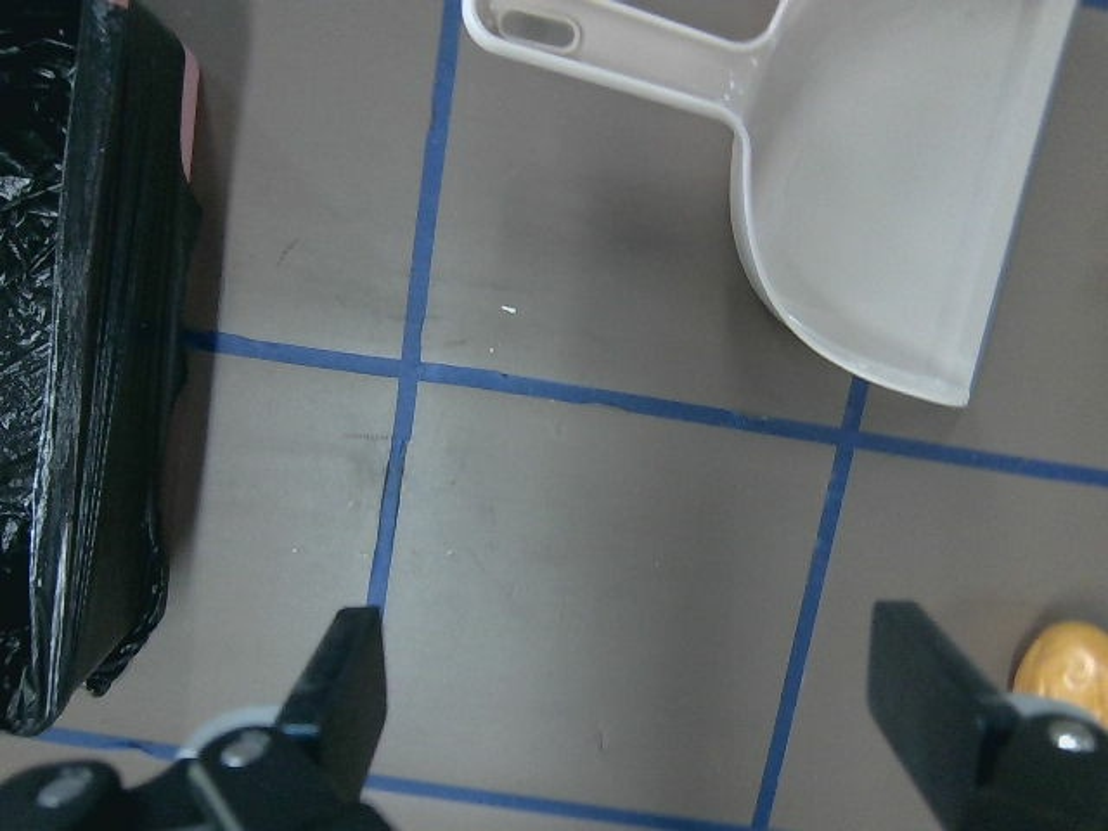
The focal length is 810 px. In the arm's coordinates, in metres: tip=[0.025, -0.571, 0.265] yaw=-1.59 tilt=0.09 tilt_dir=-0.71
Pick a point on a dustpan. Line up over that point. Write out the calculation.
Dustpan: at (883, 116)
Spot straight below the gripper: (572, 415)
Offset right in the picture ≈ 0.160 m
Offset up in the picture ≈ 0.150 m
Picture right, in the arm's axes = (cos(yaw), sin(yaw)) = (cos(-1.59), sin(-1.59)) = (-0.019, -1.000)
Picture up, in the arm's axes = (-sin(yaw), cos(yaw)) = (1.000, -0.019)
Move = offset right · picture right + offset up · picture up = 0.160 · (-0.019, -1.000) + 0.150 · (1.000, -0.019) = (0.147, -0.163) m
New position = tip + move = (0.025, -0.571) + (0.147, -0.163) = (0.172, -0.734) m
Distance to move = √(0.147² + (-0.163)²) = 0.219 m
Already lined up (within 0.02 m)? 0.219 ≥ 0.02, so no
